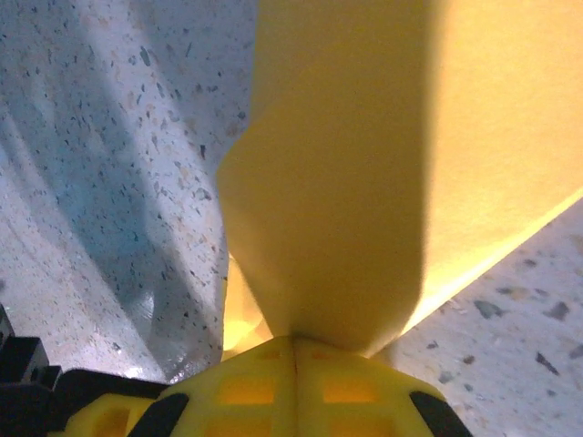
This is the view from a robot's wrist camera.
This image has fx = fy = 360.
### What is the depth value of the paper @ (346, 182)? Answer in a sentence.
Measured from the camera, the paper @ (346, 182) is 6.5 cm away.

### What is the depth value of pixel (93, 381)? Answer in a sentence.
Measured from the camera, pixel (93, 381) is 11.1 cm away.

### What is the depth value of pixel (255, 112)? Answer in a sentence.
Measured from the camera, pixel (255, 112) is 7.5 cm away.

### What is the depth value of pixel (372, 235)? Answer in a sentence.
Measured from the camera, pixel (372, 235) is 6.5 cm away.

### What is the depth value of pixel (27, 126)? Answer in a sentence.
Measured from the camera, pixel (27, 126) is 15.0 cm away.

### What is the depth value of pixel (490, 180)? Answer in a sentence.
Measured from the camera, pixel (490, 180) is 5.2 cm away.

